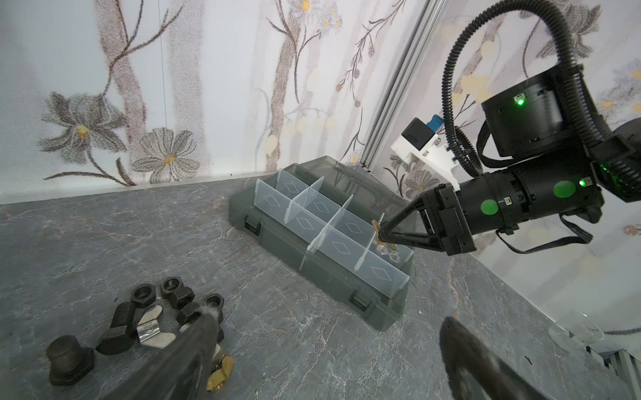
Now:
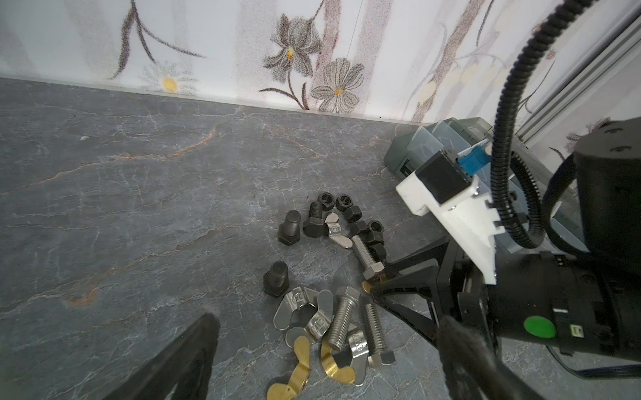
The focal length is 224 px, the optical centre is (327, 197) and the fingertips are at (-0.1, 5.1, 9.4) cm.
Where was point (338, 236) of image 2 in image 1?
[155, 336]
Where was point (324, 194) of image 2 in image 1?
[139, 288]
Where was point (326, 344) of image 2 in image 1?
out of view
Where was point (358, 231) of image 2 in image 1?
[186, 318]
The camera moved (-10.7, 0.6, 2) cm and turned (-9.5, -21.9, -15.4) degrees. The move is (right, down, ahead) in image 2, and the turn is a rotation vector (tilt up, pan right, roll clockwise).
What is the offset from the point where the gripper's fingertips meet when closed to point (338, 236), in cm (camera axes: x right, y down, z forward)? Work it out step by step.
In image 1: (155, 336)
Lens distortion: small
Without the rotation = (155, 336) rotated by (9.5, 21.9, 15.4) degrees = (252, 241)
Shift in x = 252 − 338 = -86 px
Pixels from centre = 252 − 327 = -75 px
Depth = (focal length × move right − pixels from centre × move ahead) ÷ shift = (224 × (-10.7) − (-75) × 2) ÷ (-86) = (-2396.8 − (-150)) ÷ (-86) = -2246.8 ÷ (-86) = 26.1 cm
Right of the camera ≈ 1.3 cm
Down from the camera ≈ 4.3 cm
Offset = (right, down, depth) − fingertips = (1.3, 4.3, 26.1) − (-0.1, 5.1, 9.4) = (1.4, -0.8, 16.7) cm
Would the fingertips close on that exact spot? no
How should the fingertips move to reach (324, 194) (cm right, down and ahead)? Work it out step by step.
In image 1: (139, 288)
Lens distortion: small
Without the rotation = (139, 288) rotated by (9.5, 21.9, 15.4) degrees = (248, 203)
Shift in x = 248 − 324 = -76 px
Pixels from centre = 248 − 327 = -79 px
Depth = (focal length × move right − pixels from centre × move ahead) ÷ shift = (224 × (-10.7) − (-79) × 2) ÷ (-76) = (-2396.8 − (-158)) ÷ (-76) = -2238.8 ÷ (-76) = 29.5 cm
Right of the camera = (x − centre x) × depth ÷ focal length = (324 − 327) × 29.5 ÷ 224 = -0.4 cm
Down from the camera = (y − centre y) × depth ÷ focal length = (194 − 197) × 29.5 ÷ 224 = -0.4 cm
Offset = (right, down, depth) − fingertips = (-0.4, -0.4, 29.5) − (-0.1, 5.1, 9.4) = (-0.3, -5.5, 20.1) cm
Would the fingertips close on that exact spot? no
